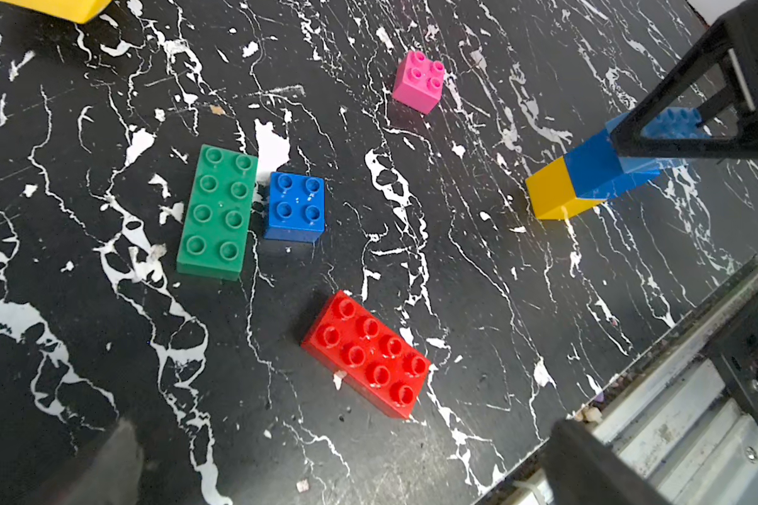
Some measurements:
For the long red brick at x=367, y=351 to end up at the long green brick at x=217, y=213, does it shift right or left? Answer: Left
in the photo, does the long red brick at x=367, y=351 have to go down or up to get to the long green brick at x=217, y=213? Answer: Up
